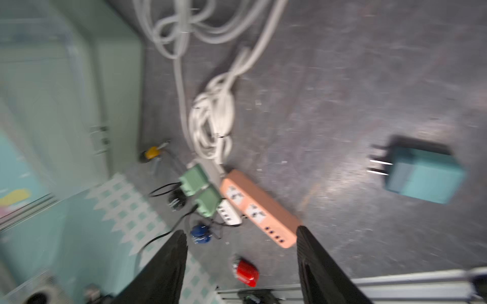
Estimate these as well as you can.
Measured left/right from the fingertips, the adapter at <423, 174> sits 172 mm right.
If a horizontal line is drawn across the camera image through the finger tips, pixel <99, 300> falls below it.
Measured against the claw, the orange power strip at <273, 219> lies right.
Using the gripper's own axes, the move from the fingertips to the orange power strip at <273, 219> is 57 mm right, 149 mm down and 152 mm forward.
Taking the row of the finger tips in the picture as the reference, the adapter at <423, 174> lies above it.
